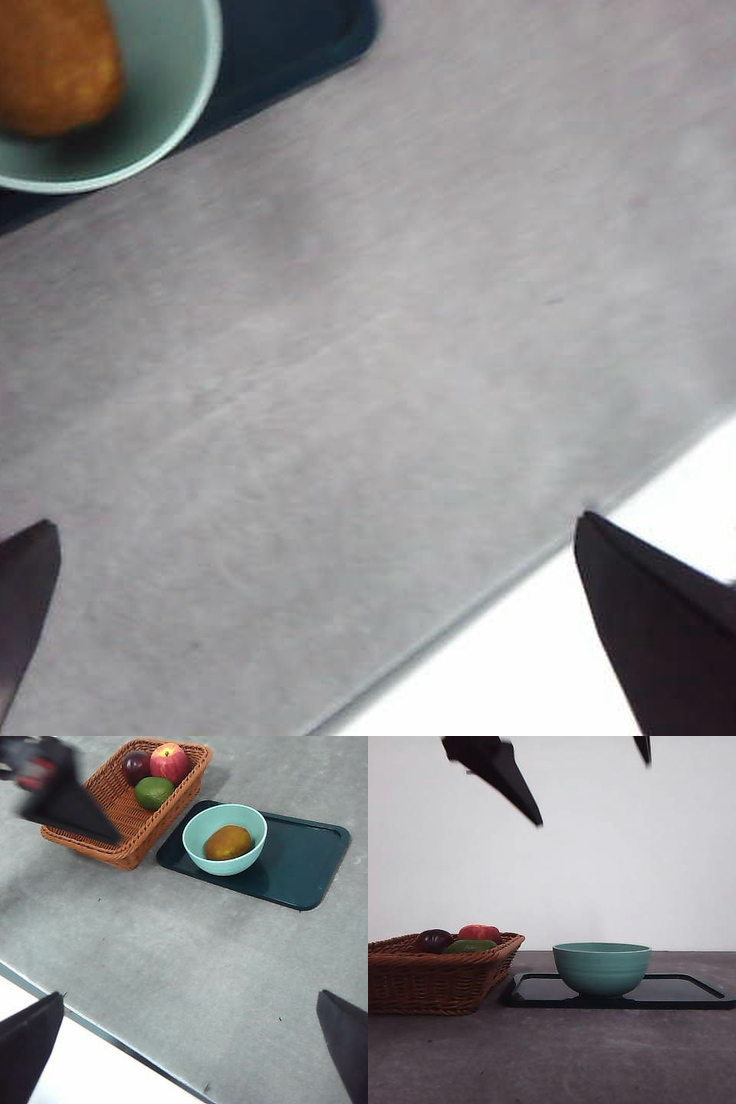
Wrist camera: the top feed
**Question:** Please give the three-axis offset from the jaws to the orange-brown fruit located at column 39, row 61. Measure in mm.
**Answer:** 99 mm to the left / 86 mm up / 161 mm forward.

